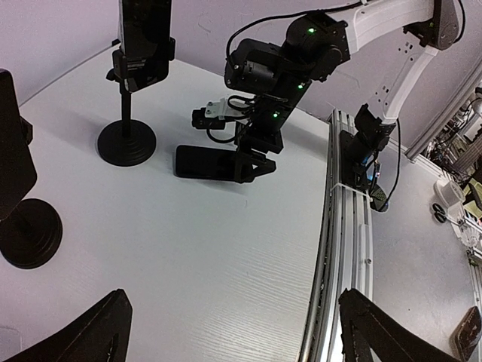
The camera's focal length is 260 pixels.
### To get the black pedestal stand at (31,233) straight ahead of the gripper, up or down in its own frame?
down

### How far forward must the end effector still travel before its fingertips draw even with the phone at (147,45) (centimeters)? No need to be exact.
27

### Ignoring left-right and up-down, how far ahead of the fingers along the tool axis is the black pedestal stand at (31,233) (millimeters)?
159

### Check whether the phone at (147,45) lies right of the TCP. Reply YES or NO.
NO

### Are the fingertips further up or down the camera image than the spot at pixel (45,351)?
up

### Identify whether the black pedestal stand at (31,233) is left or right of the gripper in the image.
left

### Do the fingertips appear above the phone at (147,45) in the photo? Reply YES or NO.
NO

